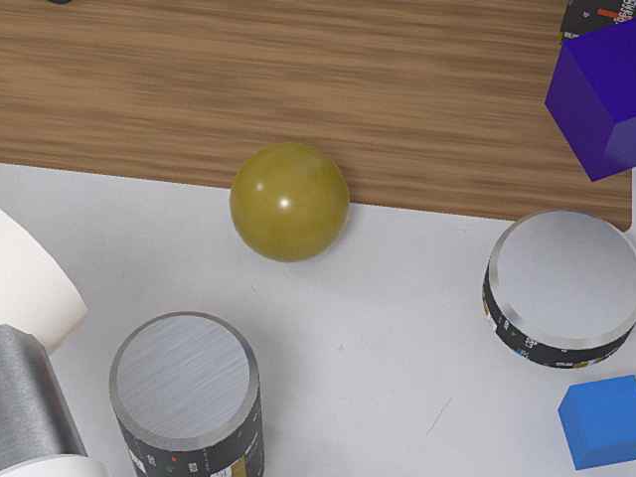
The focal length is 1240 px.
So how far away from us is the can near (189, 398) in this picture? In centimeters, please.
53.3 cm
Need depth of the block near (625, 95) from the camera. In centimeters, please.
68.9 cm
Farther one, the point at (1, 454) or the ball near (289, 203)?
The ball near (289, 203)
Say the depth of the point at (273, 403). In centimeters, please.
66.3 cm
Compare the point at (632, 51) with the point at (2, 474): which one is closer to the camera?
The point at (2, 474)
Order the point at (54, 161) and the point at (618, 447) by distance to the camera: which is closest?
The point at (618, 447)
